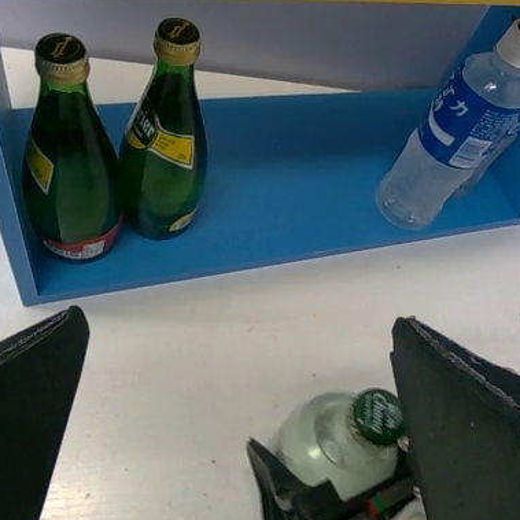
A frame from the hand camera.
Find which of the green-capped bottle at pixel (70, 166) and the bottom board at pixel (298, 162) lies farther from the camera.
The bottom board is farther.

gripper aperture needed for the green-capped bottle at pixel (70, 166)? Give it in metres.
Around 0.053 metres, I'd say.

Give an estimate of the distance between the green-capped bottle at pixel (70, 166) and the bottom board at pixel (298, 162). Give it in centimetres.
Estimated: 26.5 centimetres.

